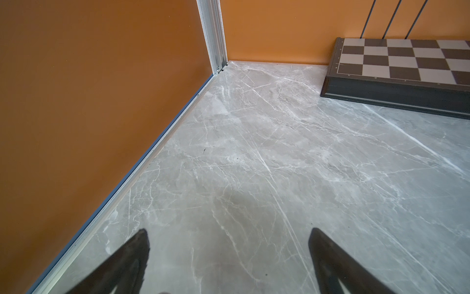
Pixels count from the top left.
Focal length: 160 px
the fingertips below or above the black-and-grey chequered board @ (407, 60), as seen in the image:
Below.
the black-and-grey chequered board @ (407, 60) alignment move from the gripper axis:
Right: 11.8 inches, then up: 3.2 inches.
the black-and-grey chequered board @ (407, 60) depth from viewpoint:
10.7 inches.
